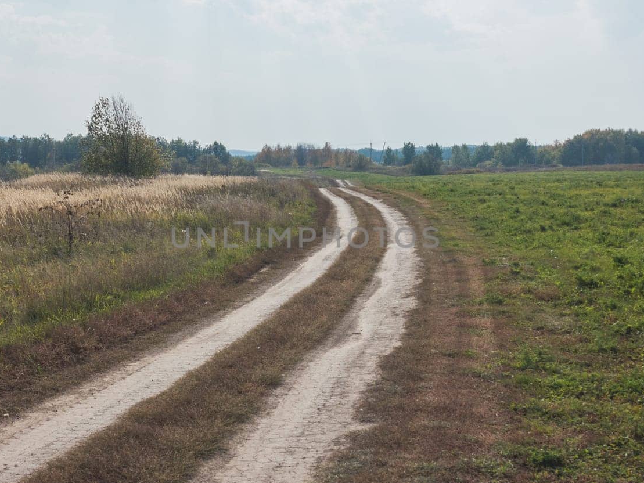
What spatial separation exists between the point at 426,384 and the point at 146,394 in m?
3.70

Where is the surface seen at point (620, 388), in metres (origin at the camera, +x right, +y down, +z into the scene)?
(3.71, 1.83, 7.75)

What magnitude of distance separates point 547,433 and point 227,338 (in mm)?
5653

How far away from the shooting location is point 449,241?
2162 centimetres

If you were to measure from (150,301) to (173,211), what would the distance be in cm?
1073

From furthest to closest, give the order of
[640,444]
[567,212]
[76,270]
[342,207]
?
[342,207]
[567,212]
[76,270]
[640,444]

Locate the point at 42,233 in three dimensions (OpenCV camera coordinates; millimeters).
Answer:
(-7716, -214, 16640)

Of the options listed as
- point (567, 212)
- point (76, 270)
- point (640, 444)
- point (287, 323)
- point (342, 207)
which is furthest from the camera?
point (342, 207)

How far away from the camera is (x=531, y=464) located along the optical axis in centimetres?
598

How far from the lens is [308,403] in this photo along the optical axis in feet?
25.3

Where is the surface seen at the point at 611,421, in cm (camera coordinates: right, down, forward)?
(320, 199, 690)

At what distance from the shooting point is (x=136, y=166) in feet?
133

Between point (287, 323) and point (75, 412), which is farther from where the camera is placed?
point (287, 323)

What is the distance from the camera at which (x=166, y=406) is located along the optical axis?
24.2 feet

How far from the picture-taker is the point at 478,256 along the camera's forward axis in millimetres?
18284

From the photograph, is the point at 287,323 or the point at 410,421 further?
the point at 287,323

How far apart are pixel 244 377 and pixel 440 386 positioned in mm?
2673

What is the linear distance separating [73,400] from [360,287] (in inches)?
326

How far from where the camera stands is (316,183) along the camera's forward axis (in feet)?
230

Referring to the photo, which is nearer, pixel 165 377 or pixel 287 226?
pixel 165 377

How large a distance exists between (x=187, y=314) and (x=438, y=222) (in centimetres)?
1757

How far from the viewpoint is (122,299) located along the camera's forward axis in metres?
12.7

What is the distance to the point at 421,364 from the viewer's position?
9102mm
